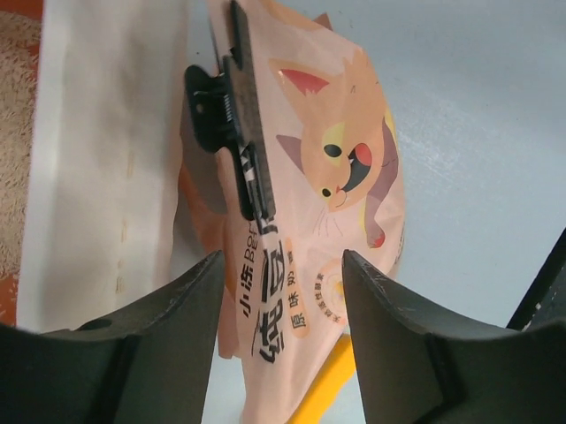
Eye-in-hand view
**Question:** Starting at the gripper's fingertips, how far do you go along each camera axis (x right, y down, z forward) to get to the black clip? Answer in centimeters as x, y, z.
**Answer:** (-2.5, -6.6, -0.2)

